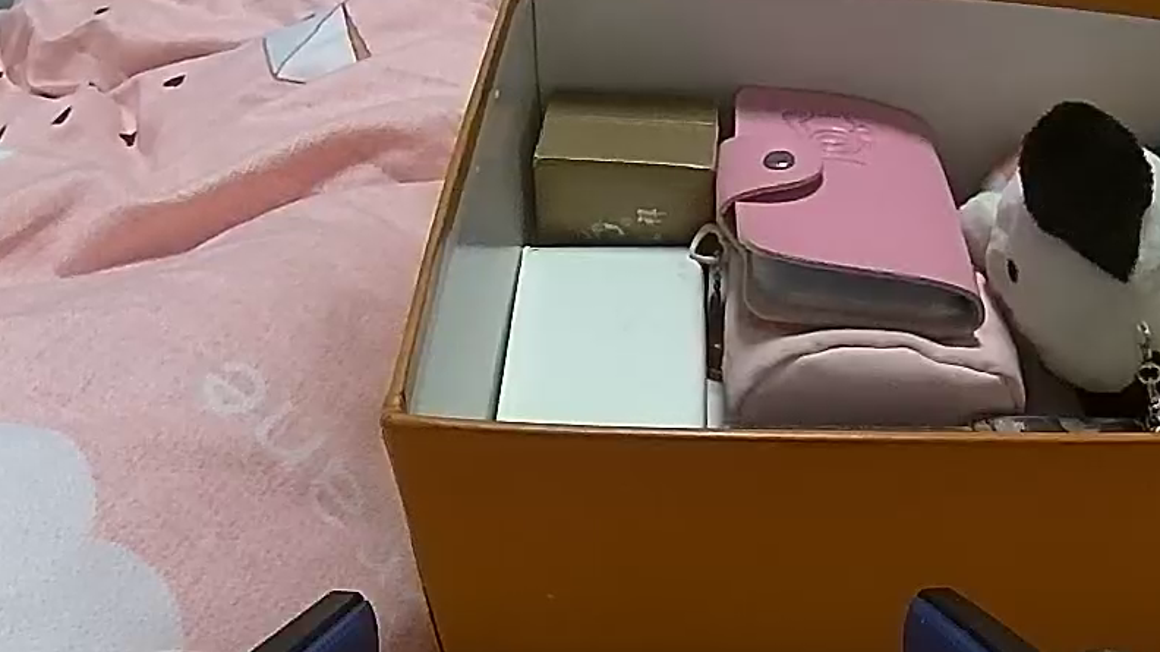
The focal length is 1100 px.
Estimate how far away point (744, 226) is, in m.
0.310
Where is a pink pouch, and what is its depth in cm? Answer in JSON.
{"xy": [861, 375], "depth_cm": 30.2}
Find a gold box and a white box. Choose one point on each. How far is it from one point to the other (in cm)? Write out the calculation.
Gold box: at (627, 170), depth: about 34.3 cm
White box: at (605, 339), depth: about 32.5 cm
Gap across the image: about 5.4 cm
Depth gap = 34.3 - 32.5 = 1.8 cm
Straight-line distance = sqrt(gap across the image^2 + depth gap^2) = sqrt(5.4^2 + 1.8^2) = 5.7 cm
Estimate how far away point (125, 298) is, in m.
0.255
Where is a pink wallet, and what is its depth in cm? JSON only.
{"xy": [847, 221], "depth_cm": 31.6}
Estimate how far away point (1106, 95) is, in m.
0.363
